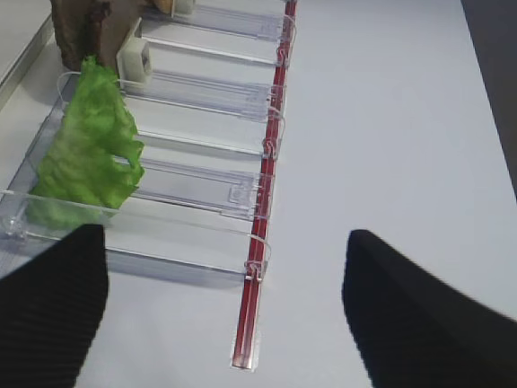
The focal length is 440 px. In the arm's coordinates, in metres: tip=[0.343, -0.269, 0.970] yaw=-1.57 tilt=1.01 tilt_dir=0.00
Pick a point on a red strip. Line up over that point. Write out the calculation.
Red strip: at (257, 252)
Spot straight below the gripper: (225, 374)
Error right in the picture ≈ 0.021 m
Error up in the picture ≈ 0.078 m
Picture right, in the arm's axes = (cos(yaw), sin(yaw)) = (cos(-1.57), sin(-1.57)) = (0.001, -1.000)
Picture up, in the arm's axes = (-sin(yaw), cos(yaw)) = (1.000, 0.001)
Move = error right × picture right + error up × picture up = 0.021 × (0.001, -1.000) + 0.078 × (1.000, 0.001) = (0.078, -0.021) m
Goal = tip + move = (0.343, -0.269) + (0.078, -0.021) = (0.421, -0.290) m
Distance to move = √(0.078² + (-0.021)²) = 0.081 m
Lined up before moving (within 0.02 m)? 0.081 ≥ 0.02, so no
